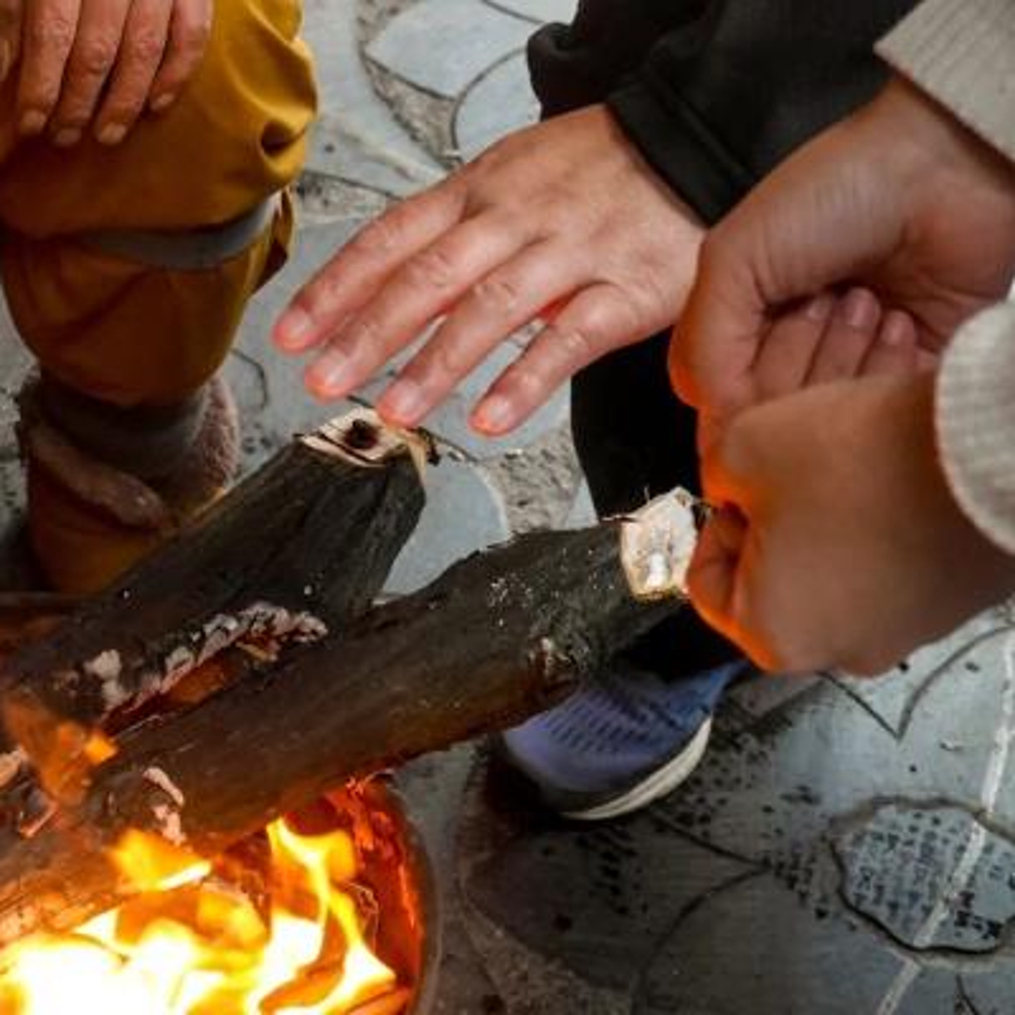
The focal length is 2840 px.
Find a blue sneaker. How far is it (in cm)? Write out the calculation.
Position in the image: (617, 742)
Edge pixels: (523, 775), (747, 668)
Apparent size = sqrt((747 - 523)**2 + (775 - 668)**2) = 248 px
Real size ~ 16.1 cm
Depth = focal length * real size / apparent size = 2840 * 16.1 / 248 = 184.4 cm
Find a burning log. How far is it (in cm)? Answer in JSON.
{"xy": [293, 744], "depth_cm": 142.9}
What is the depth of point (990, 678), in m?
1.968
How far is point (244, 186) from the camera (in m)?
1.691
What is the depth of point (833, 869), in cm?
186.5
